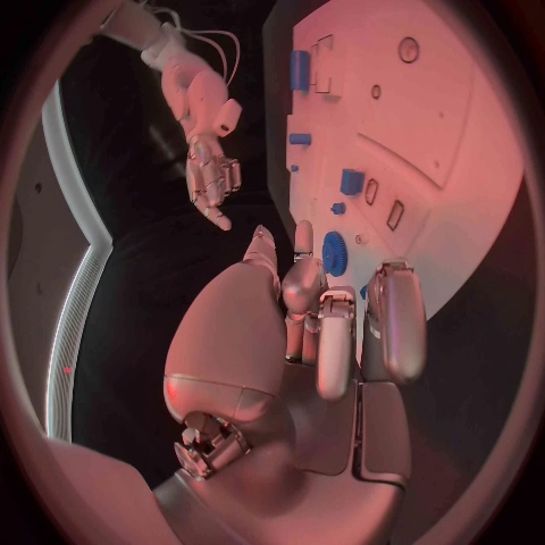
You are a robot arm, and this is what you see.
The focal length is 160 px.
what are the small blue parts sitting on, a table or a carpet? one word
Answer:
table
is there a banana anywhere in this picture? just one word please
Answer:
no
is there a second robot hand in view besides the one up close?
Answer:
yes, there's another robot hand toward the top left.
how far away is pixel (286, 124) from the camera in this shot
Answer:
0.316 m.
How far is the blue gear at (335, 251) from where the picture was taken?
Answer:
0.225 m.
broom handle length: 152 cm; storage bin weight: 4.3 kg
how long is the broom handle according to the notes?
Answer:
it's 152 cm
